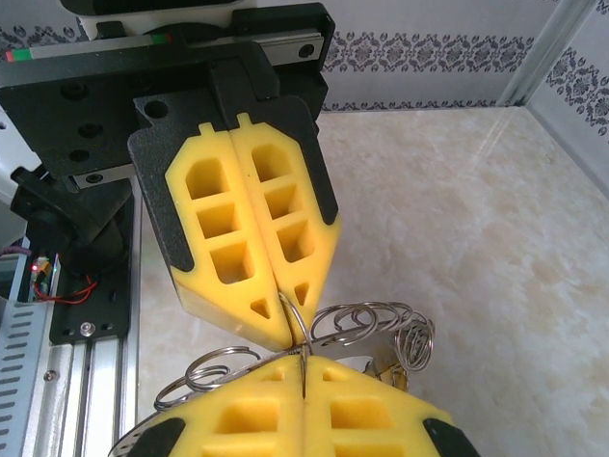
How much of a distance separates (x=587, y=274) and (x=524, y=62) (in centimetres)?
46.0

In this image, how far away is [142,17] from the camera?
112mm

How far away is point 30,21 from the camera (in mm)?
501

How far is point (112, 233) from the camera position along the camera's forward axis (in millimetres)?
380

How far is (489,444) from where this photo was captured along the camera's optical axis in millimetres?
359

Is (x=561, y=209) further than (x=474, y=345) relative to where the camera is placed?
Yes

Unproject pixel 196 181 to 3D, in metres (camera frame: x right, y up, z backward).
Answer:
(-0.030, 0.013, -0.105)

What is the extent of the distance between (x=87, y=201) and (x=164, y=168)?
10.55 inches

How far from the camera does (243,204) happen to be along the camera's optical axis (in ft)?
0.339

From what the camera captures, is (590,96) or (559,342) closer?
(559,342)

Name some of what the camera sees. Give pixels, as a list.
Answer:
- keyring [303, 327]

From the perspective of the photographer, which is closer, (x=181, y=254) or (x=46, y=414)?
(x=181, y=254)

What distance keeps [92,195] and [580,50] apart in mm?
812

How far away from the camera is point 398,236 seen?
50.3 cm

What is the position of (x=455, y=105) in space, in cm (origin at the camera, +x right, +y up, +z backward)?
(31.8, 25.9, -79.9)

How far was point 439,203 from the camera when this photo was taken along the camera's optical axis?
54.9cm

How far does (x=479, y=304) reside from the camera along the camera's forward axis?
45.4cm

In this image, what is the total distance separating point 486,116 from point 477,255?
0.340 m
